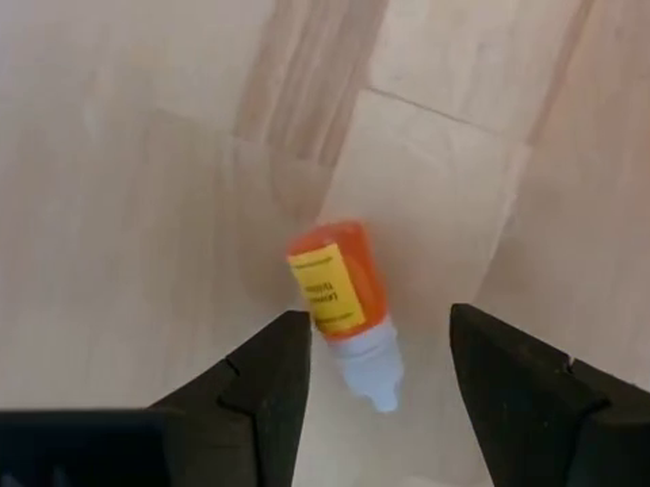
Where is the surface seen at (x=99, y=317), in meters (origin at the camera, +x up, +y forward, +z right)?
(-0.020, 0.116, -0.059)

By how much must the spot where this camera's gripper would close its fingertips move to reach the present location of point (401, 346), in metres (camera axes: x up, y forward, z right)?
(-0.010, 0.011, 0.007)

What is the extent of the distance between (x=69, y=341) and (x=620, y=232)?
5.95 inches

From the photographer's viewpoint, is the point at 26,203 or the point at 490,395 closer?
the point at 490,395

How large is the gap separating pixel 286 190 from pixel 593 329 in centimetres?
9.4

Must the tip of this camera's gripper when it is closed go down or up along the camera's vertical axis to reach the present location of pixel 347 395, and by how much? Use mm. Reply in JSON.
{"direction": "down", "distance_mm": 24}

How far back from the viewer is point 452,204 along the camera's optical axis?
0.370 ft

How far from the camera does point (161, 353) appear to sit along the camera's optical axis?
0.119 meters

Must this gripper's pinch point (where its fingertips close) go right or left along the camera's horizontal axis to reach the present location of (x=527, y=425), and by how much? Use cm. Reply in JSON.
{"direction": "right", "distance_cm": 1.9}

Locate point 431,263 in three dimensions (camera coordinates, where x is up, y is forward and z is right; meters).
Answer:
(-0.005, 0.115, 0.028)

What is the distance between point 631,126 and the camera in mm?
110

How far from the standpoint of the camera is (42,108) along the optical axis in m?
0.107

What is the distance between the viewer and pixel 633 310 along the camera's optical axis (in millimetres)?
118

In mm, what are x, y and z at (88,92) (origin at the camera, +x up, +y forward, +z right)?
(36, 106, -57)

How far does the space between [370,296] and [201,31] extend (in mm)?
75

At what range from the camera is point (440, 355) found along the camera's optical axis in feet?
0.393

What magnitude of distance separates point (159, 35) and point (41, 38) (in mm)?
27

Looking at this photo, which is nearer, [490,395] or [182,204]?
[490,395]

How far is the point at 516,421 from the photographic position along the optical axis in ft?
0.240

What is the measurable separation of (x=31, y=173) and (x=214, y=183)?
0.147 ft

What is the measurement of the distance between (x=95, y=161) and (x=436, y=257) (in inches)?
3.55

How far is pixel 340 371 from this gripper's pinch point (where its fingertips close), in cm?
1.8

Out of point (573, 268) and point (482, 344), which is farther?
point (573, 268)

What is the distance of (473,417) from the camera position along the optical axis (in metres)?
0.091

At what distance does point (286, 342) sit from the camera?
80 mm
